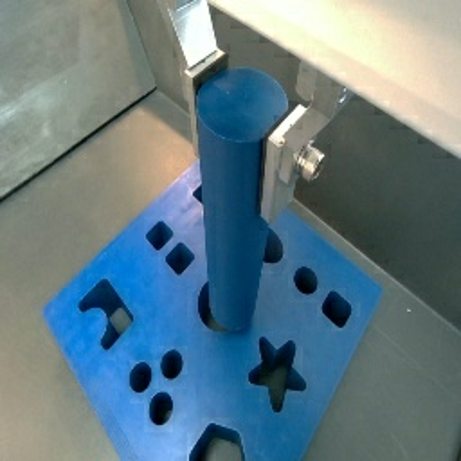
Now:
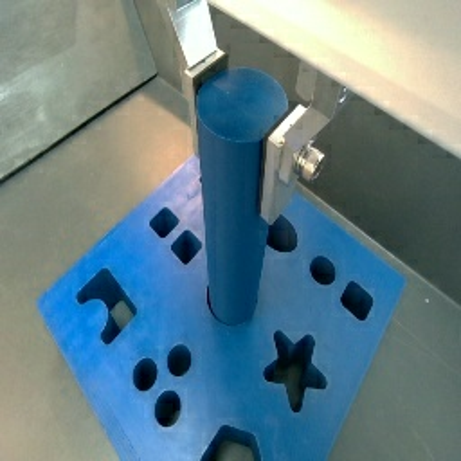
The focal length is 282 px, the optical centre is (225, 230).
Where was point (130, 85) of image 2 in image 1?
[130, 99]
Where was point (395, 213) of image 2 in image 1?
[377, 225]
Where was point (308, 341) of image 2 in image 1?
[290, 346]
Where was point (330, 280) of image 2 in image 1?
[312, 289]
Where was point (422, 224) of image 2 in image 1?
[401, 235]
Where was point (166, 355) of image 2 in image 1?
[160, 360]
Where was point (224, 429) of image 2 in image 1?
[211, 427]
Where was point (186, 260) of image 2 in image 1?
[179, 271]
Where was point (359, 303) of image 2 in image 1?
[338, 311]
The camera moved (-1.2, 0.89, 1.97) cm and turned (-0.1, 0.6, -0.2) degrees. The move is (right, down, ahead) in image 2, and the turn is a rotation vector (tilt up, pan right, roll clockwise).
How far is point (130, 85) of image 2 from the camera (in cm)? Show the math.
Same point in image 1: (130, 99)
Lens distortion: small, but non-square pixels can throw off triangulation
Estimated depth ≈ 46.0 cm
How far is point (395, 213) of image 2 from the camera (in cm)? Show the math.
Same point in image 1: (377, 225)
Lens distortion: small
With the camera's turn undone = (377, 225) rotated by (0.1, -0.6, 0.2) degrees = (373, 225)
Parallax in x = 373 − 395 = -22 px
Pixels from centre = 373 − 225 = 148 px
Depth = (focal length × move right − pixels from centre × move ahead) ÷ parallax = (282 × (-1.2) − 148 × 1.97) ÷ (-22) = (-338.4 − 291.56) ÷ (-22) = -629.96 ÷ (-22) = 28.6 cm
